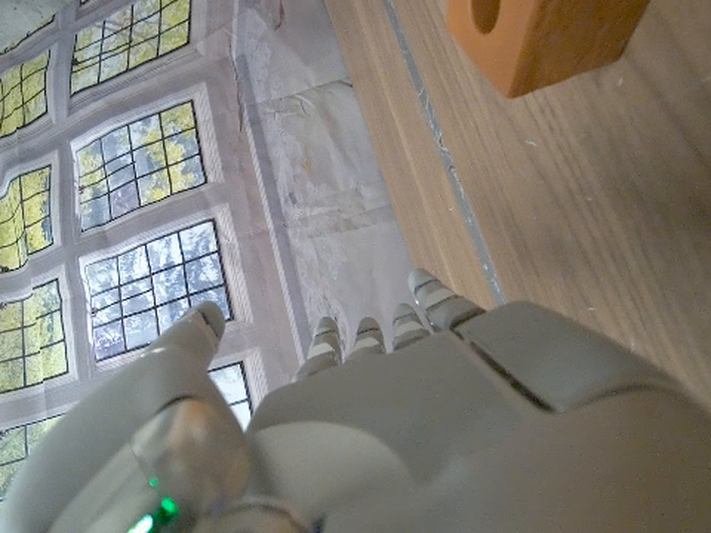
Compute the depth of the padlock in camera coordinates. Not in the image
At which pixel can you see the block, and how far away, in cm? (548, 36), 11.6 cm
